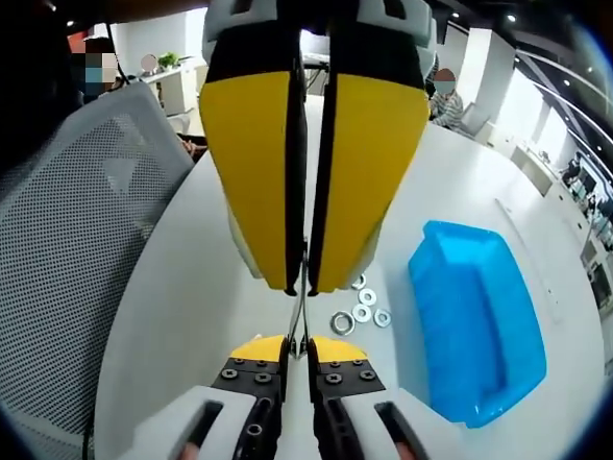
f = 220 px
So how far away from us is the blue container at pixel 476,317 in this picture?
Looks like 160 millimeters.
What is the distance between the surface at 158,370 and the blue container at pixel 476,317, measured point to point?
Estimated: 284 millimeters.
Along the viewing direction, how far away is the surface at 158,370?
Its depth is about 107 millimeters.
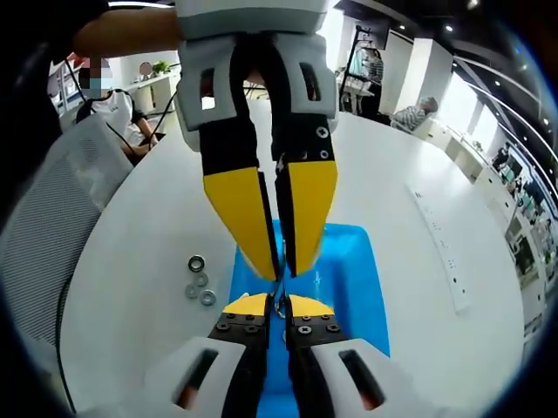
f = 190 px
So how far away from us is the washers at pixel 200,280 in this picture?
Looks like 169 millimeters.
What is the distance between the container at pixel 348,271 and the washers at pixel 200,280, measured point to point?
Estimated: 156 millimeters.
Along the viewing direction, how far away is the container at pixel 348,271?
Its depth is about 181 millimeters.
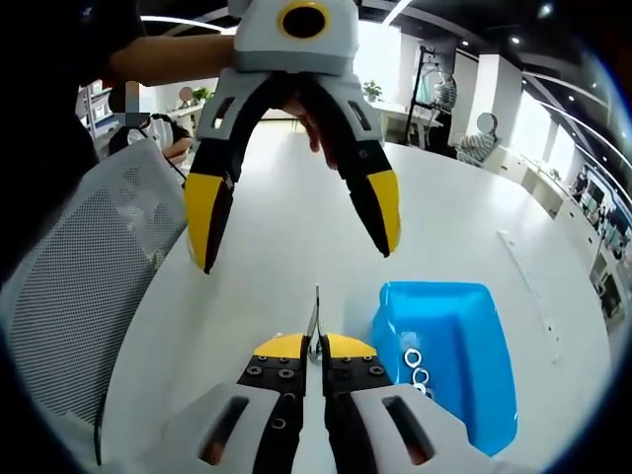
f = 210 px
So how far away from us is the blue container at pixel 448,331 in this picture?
Looks like 174 millimeters.
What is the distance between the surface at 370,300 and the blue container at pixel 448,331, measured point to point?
Estimated: 95 millimeters.
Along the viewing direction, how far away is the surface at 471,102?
Its depth is about 2472 millimeters.
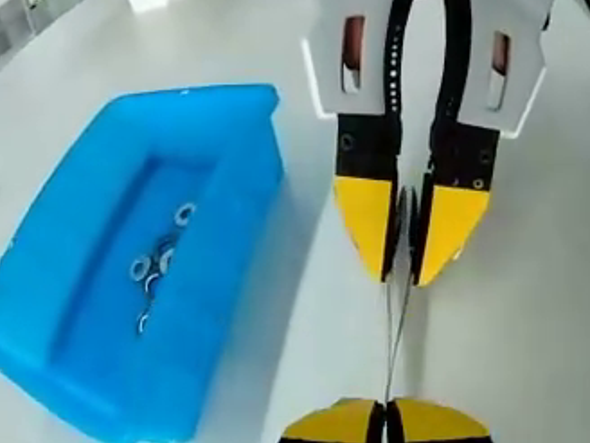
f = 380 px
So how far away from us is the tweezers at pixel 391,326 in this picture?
Looks like 147 millimeters.
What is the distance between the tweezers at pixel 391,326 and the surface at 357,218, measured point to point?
Estimated: 48 millimeters.
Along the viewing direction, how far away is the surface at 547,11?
Its depth is about 89 millimeters.
